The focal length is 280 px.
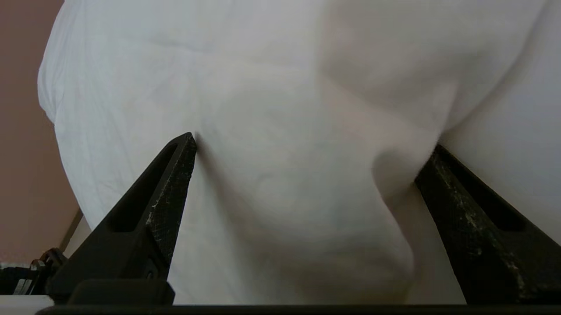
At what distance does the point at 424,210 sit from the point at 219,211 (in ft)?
0.283

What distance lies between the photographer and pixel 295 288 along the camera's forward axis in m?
0.108

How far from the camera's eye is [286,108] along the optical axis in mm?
87

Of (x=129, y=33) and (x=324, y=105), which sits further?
(x=129, y=33)

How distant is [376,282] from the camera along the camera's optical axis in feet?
0.317

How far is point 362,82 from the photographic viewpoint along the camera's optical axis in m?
0.083

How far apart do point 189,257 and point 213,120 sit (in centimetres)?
7.7

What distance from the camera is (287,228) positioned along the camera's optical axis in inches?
3.80

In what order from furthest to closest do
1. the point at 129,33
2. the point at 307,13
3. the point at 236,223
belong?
1. the point at 129,33
2. the point at 236,223
3. the point at 307,13

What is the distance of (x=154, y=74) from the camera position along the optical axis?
5.57 inches

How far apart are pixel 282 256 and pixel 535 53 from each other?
12.3 cm

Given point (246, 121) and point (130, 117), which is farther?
point (130, 117)

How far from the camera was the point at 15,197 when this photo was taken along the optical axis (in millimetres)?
876

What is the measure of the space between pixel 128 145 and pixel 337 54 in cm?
13.7

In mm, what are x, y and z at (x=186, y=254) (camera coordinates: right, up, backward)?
(-50, -50, -146)

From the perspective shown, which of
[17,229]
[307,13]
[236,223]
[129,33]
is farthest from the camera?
[17,229]

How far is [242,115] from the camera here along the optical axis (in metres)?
0.098

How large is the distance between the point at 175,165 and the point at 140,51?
84 mm

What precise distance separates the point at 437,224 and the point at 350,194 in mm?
39

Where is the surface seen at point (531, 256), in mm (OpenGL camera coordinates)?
(60, -23, -67)

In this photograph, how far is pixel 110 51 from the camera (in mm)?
167

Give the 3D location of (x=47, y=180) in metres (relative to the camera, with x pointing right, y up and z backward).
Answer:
(-0.808, -0.078, -0.956)
